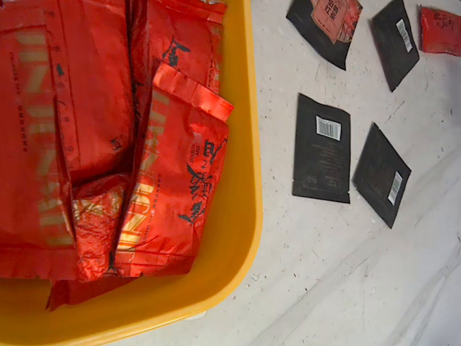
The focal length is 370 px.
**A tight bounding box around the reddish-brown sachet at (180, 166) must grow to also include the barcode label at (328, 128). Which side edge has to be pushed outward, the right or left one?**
right

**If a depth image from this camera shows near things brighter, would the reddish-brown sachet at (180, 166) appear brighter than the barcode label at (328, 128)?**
yes

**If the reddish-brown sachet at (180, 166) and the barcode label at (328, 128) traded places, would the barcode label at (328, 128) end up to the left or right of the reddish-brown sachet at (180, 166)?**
left

